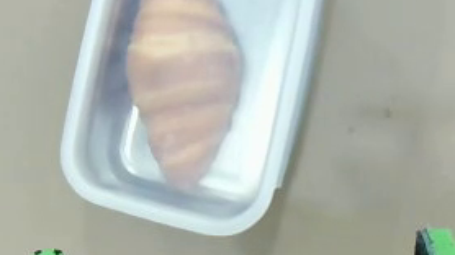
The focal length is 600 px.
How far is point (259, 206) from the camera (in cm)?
35.3
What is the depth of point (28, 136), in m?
0.42
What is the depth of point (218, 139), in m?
0.39
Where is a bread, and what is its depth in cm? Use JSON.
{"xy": [184, 54], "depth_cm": 36.5}
